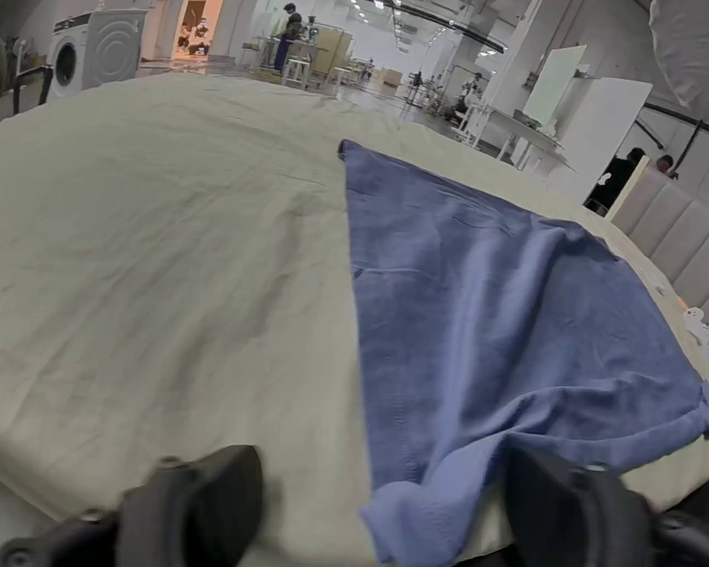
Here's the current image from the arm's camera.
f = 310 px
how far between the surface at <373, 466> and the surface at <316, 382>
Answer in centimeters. 5 centimetres
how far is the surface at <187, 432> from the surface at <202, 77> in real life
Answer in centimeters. 106 centimetres
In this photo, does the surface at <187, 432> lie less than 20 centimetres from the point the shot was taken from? yes
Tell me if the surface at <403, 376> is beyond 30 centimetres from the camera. no
